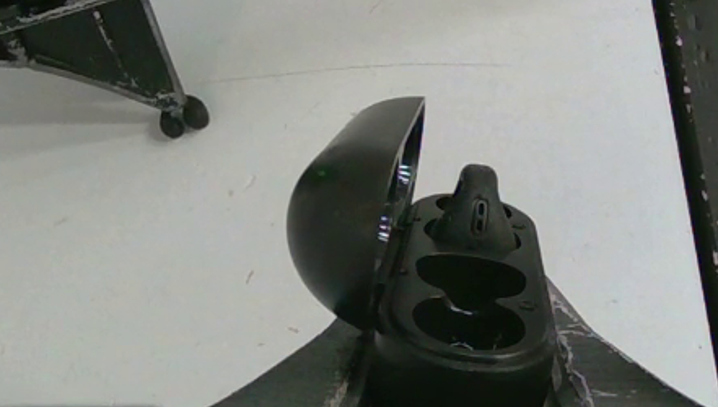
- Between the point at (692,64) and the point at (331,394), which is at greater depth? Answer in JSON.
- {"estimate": "point at (692,64)"}
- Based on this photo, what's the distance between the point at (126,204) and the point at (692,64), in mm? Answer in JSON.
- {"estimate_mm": 335}
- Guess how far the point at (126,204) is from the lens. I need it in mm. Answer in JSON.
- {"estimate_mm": 407}
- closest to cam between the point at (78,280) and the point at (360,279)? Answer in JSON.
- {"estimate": "point at (360,279)"}
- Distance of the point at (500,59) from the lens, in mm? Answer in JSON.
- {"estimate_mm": 412}
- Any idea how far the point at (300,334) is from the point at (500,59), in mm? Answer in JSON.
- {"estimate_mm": 196}
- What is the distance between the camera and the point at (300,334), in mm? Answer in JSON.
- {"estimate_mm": 373}
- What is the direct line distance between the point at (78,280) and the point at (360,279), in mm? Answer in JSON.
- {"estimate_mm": 340}
